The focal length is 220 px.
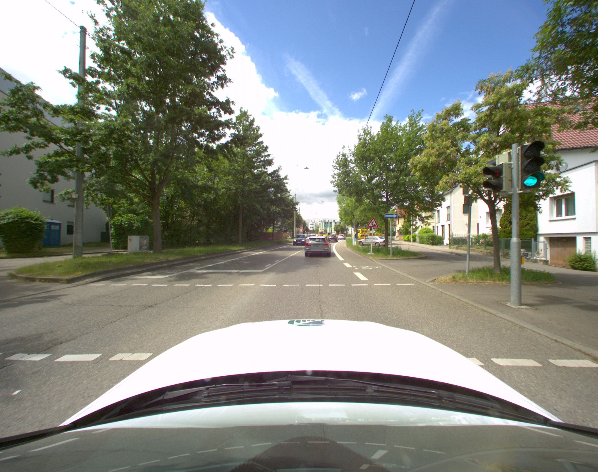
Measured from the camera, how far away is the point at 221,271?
975cm

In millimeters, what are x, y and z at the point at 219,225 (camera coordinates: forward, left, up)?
(27722, 10315, 1136)

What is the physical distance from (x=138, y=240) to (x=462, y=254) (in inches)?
967

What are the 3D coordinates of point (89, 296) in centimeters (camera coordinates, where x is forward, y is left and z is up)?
(591, 566, -161)

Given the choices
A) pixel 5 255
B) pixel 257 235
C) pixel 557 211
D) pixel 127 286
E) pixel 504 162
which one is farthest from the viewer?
pixel 257 235

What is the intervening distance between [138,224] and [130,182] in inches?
328

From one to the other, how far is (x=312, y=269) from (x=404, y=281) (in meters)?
3.85

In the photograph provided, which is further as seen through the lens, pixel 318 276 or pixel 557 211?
pixel 557 211

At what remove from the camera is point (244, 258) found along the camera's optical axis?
1537cm

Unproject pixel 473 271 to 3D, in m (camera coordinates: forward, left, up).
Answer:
(8.07, -6.14, -1.30)

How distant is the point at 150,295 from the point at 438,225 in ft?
147

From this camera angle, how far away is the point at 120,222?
58.3 feet

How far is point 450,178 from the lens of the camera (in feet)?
22.8

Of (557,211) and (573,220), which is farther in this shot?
(557,211)

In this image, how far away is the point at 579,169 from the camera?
43.4 feet

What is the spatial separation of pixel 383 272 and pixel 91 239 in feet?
103

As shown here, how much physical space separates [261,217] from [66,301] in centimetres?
3112

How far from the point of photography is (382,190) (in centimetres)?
1473

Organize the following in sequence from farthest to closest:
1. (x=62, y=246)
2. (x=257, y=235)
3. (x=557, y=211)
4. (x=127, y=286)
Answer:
(x=257, y=235) > (x=62, y=246) > (x=557, y=211) > (x=127, y=286)

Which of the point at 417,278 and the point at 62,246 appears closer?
the point at 417,278

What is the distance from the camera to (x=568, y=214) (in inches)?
576

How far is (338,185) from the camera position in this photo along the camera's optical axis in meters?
17.6

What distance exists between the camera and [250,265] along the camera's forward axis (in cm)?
1178
